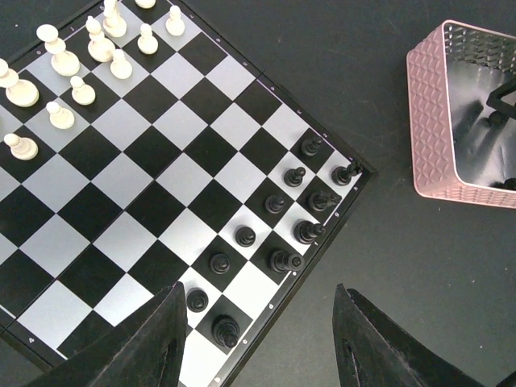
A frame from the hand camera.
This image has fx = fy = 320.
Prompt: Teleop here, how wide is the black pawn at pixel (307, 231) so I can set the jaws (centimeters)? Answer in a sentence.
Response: Edge to edge, the black pawn at pixel (307, 231) spans 2.2 cm.

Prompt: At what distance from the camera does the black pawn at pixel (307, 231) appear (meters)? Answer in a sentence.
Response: The estimated depth of the black pawn at pixel (307, 231) from the camera is 0.252 m.

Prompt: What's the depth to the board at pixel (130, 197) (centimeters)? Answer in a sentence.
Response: Along the camera's viewing axis, the board at pixel (130, 197) is 23.4 cm out.

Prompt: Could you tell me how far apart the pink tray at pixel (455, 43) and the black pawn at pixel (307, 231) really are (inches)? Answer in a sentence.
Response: The pink tray at pixel (455, 43) and the black pawn at pixel (307, 231) sit about 10.9 in from each other.

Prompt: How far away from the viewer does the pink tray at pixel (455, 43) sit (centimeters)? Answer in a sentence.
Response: Along the camera's viewing axis, the pink tray at pixel (455, 43) is 33.9 cm out.

